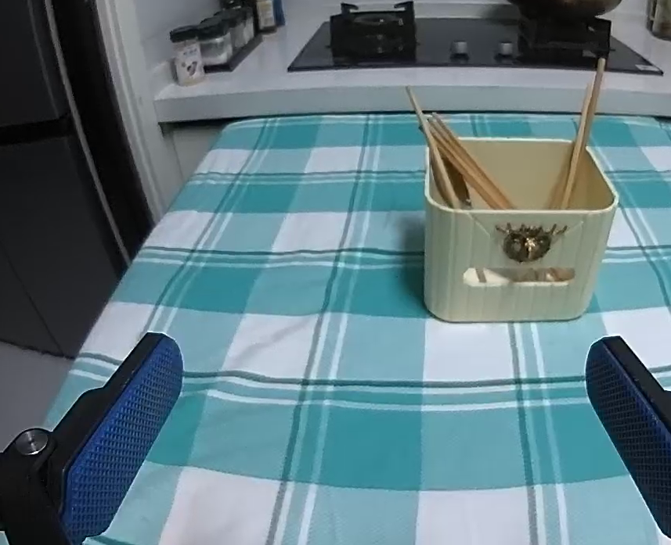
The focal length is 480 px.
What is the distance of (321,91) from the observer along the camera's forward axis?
0.778 m

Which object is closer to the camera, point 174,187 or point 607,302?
point 607,302

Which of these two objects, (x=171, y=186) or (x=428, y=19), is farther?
(x=428, y=19)

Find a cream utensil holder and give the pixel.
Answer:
(519,248)

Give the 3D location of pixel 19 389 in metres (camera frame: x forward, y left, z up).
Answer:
(1.311, 1.033, -0.420)

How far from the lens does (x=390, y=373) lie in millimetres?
402

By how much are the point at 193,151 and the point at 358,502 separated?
76.7 centimetres

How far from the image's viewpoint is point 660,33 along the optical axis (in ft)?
3.177

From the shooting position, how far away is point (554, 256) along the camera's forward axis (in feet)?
1.205

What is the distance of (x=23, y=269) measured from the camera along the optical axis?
3.727ft

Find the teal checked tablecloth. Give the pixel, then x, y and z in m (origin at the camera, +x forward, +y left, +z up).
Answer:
[306,434], at (0.365, 0.024, -0.128)

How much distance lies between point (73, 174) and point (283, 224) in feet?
1.948

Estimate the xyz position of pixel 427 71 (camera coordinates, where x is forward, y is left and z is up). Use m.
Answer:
(0.800, -0.163, 0.358)

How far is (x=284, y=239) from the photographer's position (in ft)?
1.838

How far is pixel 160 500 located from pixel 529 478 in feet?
0.891

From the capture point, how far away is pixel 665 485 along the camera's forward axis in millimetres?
69

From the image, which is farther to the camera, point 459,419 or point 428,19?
point 428,19

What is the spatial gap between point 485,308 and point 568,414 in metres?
0.123

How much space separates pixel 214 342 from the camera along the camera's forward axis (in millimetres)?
448
